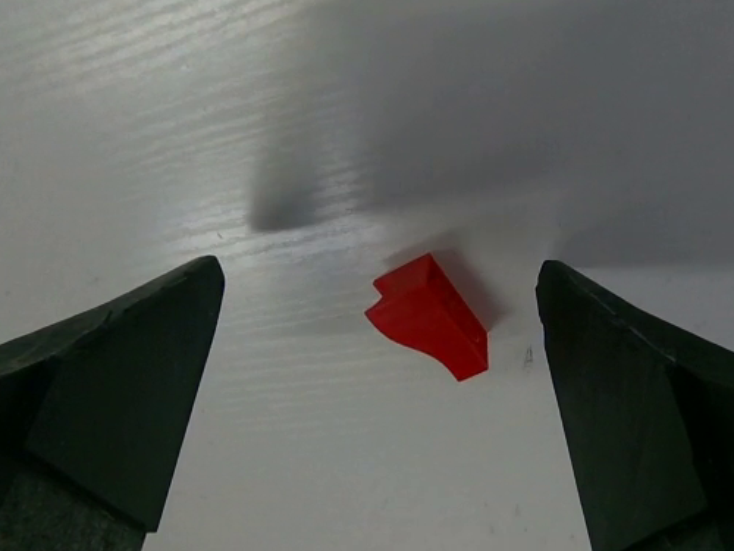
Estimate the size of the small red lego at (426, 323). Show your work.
Physical size: about 3.6 cm
Endpoints: (389, 271), (465, 377)
Size in the image = sqrt((465 - 389)^2 + (377 - 271)^2) = 130 px
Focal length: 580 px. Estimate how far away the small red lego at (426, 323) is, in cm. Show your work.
Depth = focal length * physical size / size in the image = 580 * 3.6 / 130 = 16.1 cm
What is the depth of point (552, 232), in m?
0.149
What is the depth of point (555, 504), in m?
0.194
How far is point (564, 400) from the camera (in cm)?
12.3
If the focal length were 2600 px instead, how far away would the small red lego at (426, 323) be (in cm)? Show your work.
Depth = focal length * physical size / size in the image = 2600 * 3.6 / 130 = 72.0 cm
